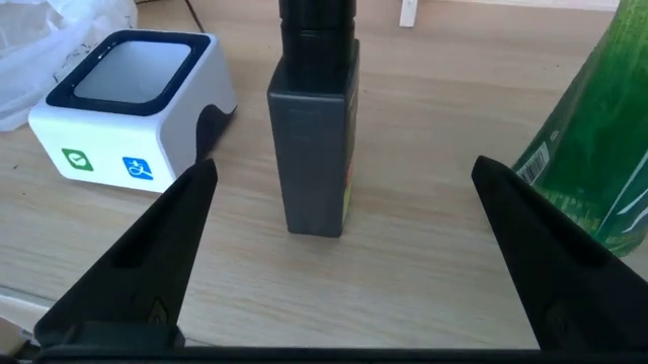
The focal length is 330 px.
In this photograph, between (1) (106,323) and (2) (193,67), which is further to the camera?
(2) (193,67)

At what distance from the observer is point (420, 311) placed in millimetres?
181

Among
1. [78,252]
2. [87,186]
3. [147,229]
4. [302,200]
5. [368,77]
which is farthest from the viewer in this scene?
[368,77]

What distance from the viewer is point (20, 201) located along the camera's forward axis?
0.815 ft

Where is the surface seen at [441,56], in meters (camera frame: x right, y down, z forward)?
(0.132, -0.141, 0.366)

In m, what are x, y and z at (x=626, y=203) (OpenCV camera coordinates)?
(0.124, 0.008, 0.134)

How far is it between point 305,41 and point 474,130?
203 millimetres

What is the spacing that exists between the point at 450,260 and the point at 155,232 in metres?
0.169

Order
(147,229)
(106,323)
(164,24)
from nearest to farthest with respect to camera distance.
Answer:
(106,323) < (147,229) < (164,24)

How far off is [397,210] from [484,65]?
0.736ft

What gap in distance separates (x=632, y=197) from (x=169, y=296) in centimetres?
17.1

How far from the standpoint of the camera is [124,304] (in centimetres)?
6.7

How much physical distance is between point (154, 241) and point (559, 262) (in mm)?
100

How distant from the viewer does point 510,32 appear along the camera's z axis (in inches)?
15.53

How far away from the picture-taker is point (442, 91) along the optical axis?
32.0 cm

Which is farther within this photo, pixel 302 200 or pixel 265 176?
pixel 265 176

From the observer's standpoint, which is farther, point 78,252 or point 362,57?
point 362,57

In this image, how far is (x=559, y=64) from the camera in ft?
1.126

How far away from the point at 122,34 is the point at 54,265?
0.181 m

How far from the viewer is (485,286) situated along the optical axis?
18.7cm

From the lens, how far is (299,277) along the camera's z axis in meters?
0.199

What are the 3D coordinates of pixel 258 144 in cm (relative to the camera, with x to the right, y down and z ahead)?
(-5.4, -3.3, 27.8)

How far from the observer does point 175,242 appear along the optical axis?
0.089 m
